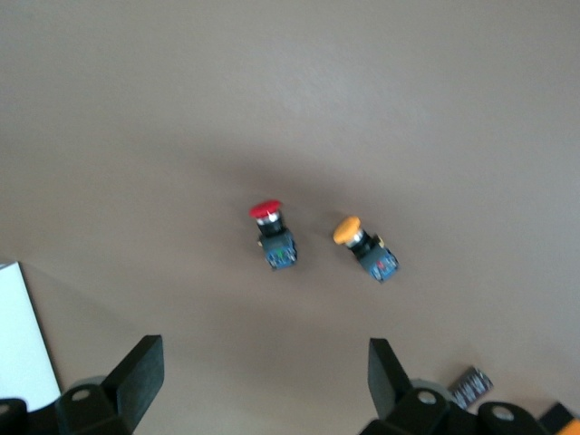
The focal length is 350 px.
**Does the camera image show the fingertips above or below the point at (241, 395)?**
Above.

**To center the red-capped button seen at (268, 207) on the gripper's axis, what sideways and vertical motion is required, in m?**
Left: 0.014 m, then up: 0.044 m.

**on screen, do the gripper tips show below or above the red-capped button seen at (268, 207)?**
Below.

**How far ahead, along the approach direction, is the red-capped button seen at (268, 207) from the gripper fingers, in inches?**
9.8 in.

